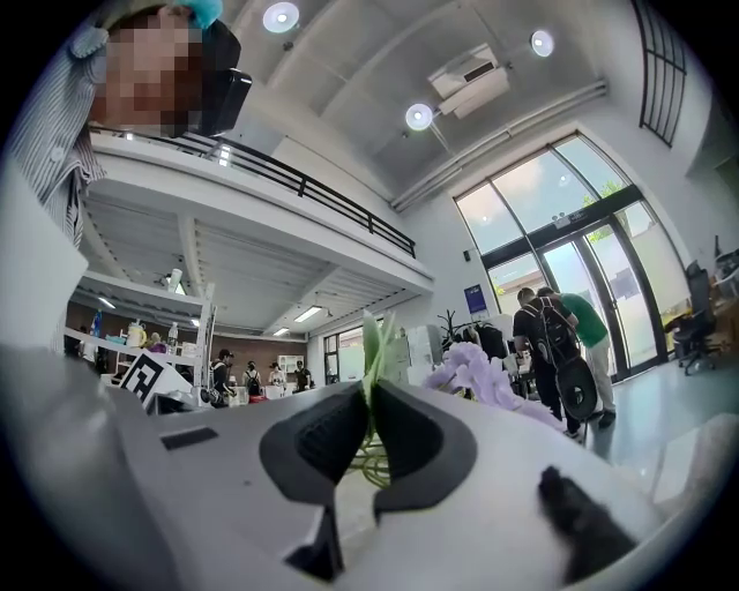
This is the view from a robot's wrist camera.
At what distance from the camera does the point at x=407, y=279 appear?
=> Estimated at 2.82 m.
What distance is the point at x=435, y=271 from the camera at?
=> The camera is 3.44 m from the point at x=435, y=271.
Which sits in front relative to the camera, the point at x=461, y=270 or the point at x=241, y=242?
=> The point at x=241, y=242, it seems.
closest to cam between the point at x=377, y=137 and the point at x=323, y=322?
=> Closer: the point at x=377, y=137
How far from the camera would you say the point at x=512, y=251 is?
=> I'd estimate 2.61 m.
